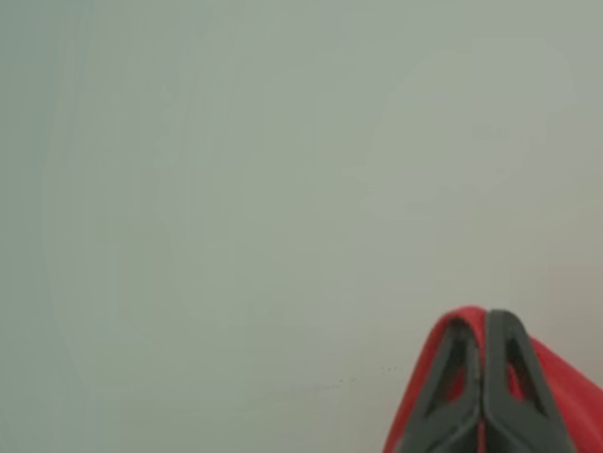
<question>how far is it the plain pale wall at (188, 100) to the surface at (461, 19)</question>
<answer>0.135 meters</answer>
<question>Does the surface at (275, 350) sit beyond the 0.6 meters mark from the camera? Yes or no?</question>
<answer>no</answer>
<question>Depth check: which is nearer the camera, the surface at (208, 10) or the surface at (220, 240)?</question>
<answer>the surface at (220, 240)</answer>
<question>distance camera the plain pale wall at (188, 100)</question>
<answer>0.299 meters</answer>
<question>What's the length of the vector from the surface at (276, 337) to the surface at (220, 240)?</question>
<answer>0.047 meters</answer>
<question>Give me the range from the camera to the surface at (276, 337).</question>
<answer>0.261 meters</answer>
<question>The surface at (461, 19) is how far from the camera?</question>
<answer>0.280 meters</answer>
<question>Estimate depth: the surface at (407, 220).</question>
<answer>0.252 meters</answer>
